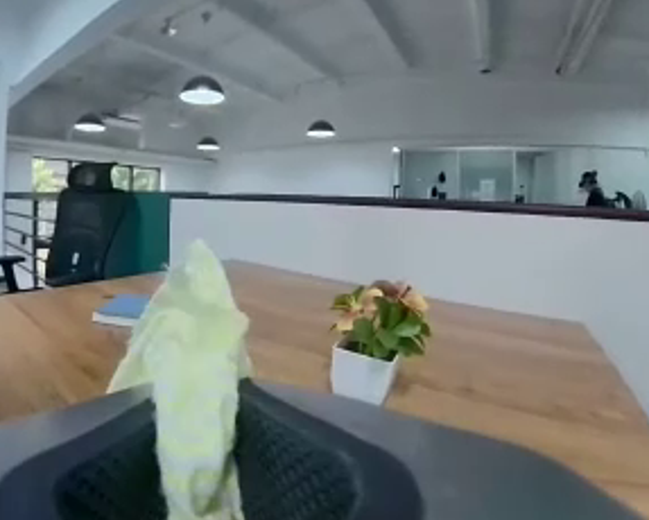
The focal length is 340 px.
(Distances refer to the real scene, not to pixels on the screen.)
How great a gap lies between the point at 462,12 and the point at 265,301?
473.6 centimetres

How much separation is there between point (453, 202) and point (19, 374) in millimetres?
948

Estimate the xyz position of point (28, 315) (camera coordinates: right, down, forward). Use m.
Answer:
(-0.484, 0.114, 0.436)

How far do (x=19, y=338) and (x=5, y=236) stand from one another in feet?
12.459

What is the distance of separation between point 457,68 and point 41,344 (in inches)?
245.21

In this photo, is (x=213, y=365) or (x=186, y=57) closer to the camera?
(x=213, y=365)

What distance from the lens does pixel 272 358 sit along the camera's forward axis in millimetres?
489

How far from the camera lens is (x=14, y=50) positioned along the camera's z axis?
2.181 m

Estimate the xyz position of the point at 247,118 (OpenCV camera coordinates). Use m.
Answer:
(-1.221, -2.412, 5.445)

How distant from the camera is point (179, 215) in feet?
4.229

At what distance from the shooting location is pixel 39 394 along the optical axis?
27.5cm

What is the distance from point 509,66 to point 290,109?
11.787 feet

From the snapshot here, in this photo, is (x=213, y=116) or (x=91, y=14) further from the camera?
(x=213, y=116)

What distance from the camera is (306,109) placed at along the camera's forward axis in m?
5.703

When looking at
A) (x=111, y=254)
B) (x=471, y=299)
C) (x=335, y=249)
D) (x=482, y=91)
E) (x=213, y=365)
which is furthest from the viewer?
(x=482, y=91)

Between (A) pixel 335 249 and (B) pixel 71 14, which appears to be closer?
(A) pixel 335 249

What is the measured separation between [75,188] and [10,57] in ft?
8.618

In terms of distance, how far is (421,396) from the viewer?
17.16 inches

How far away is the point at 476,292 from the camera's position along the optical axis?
0.878 m

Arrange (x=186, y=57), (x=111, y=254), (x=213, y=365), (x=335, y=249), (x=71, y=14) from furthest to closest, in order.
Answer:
(x=186, y=57)
(x=71, y=14)
(x=111, y=254)
(x=335, y=249)
(x=213, y=365)

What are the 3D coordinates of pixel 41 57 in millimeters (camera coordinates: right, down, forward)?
(-2388, -1789, 1986)

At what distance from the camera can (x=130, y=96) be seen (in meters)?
4.413

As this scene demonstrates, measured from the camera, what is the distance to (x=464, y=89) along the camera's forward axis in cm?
513.4
